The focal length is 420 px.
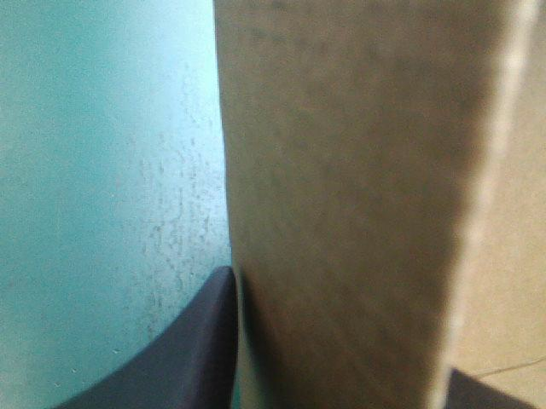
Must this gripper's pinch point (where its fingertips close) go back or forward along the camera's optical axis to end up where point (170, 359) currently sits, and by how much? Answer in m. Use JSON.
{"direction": "back", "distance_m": 0.047}

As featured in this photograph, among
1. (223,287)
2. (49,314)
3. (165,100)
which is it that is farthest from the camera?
(165,100)

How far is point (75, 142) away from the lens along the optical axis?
355mm

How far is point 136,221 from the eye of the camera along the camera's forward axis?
1.123 feet

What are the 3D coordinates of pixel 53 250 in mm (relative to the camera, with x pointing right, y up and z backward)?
(-165, -52, -326)

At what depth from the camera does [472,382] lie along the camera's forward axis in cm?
6.2

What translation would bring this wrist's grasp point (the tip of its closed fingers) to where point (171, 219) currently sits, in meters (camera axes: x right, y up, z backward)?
(-0.082, 0.002, -0.228)

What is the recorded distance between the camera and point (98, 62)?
381 mm

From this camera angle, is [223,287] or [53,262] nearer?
[223,287]

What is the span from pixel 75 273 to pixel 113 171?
0.086m

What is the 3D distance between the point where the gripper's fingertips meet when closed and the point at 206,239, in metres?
0.233

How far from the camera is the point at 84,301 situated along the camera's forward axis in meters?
0.318

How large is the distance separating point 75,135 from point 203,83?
119 millimetres

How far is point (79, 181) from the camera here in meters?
0.345

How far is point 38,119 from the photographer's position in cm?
35.6

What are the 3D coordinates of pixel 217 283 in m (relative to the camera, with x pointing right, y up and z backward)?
(-0.013, -0.025, -0.103)

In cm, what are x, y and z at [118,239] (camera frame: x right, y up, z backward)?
(-12.0, -4.4, -33.6)

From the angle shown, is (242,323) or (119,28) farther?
(119,28)

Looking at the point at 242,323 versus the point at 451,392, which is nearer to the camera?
the point at 451,392

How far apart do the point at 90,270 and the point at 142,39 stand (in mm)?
214

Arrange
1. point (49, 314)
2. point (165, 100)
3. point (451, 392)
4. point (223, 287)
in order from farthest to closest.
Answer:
point (165, 100)
point (49, 314)
point (223, 287)
point (451, 392)

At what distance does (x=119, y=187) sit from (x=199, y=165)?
0.067 meters

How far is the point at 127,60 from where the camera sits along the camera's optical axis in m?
0.387

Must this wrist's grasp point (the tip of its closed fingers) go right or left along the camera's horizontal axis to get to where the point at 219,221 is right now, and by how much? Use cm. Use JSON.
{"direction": "left", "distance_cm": 4.4}

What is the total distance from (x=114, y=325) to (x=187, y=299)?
0.180ft

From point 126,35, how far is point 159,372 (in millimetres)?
384

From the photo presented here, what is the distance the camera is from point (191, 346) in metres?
0.077
